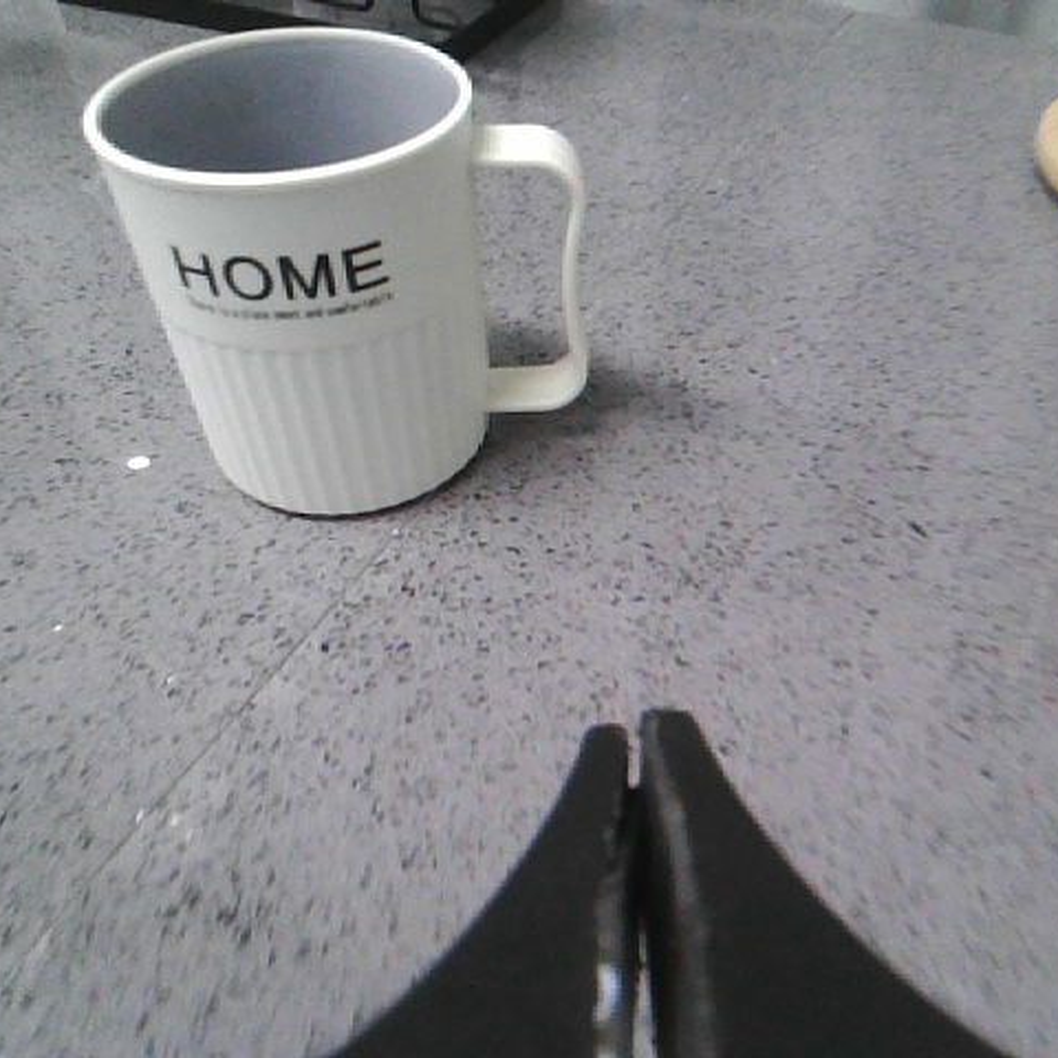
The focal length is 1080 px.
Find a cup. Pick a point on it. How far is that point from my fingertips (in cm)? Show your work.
Where the fingertips would meet: at (643, 799), depth ≈ 11.7 cm
Cup: at (219, 122), depth ≈ 26.0 cm
Forward = object depth − fingertip depth = 26.0 − 11.7 = 14.3 cm
Right of the fingertips ≈ -10.0 cm
Down from the fingertips ≈ -12.3 cm
Straight-line distance = √(forward² + right² + down²) = √(14.3² + (-10.0)² + (-12.3)²) = 21.3 cm
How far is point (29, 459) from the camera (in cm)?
29.9
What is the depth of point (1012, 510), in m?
0.286
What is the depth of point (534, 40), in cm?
53.3
